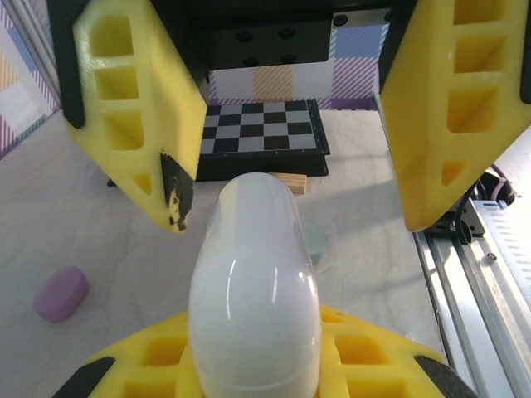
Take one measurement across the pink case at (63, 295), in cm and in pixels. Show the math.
Actual span ≈ 4.7 cm
Edge pixels: (46, 281), (77, 307)
Apparent span = √((77 − 46)² + (307 − 281)²) = 40 px
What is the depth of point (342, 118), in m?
0.64
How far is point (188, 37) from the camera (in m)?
0.11
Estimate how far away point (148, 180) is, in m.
0.09
